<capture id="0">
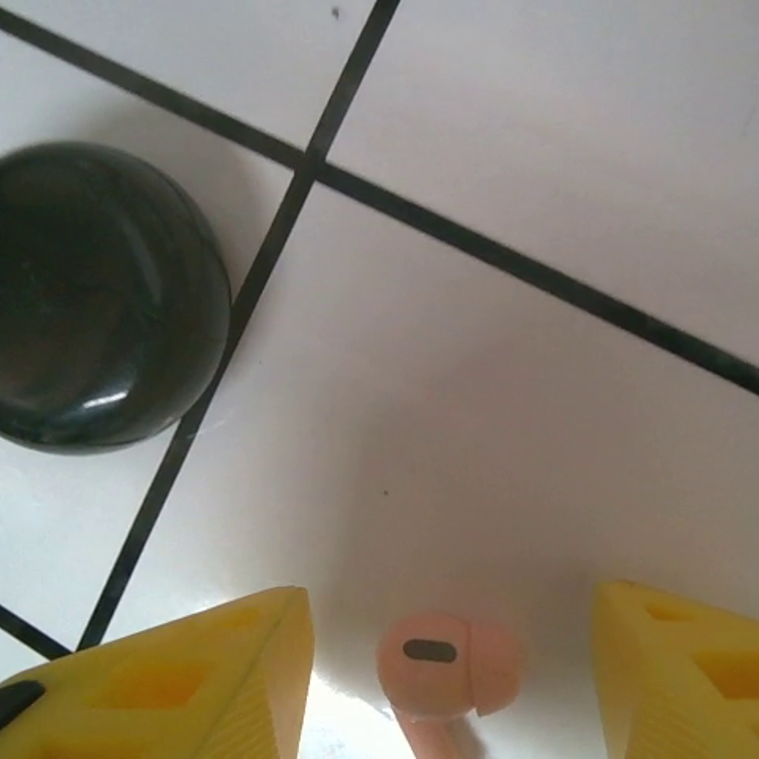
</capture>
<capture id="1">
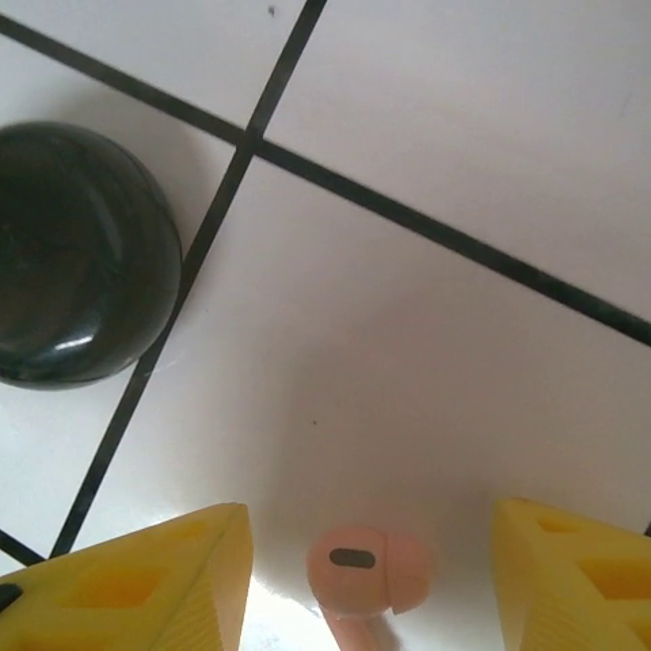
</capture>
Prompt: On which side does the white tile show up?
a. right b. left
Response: a

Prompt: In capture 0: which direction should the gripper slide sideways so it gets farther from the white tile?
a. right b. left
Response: b

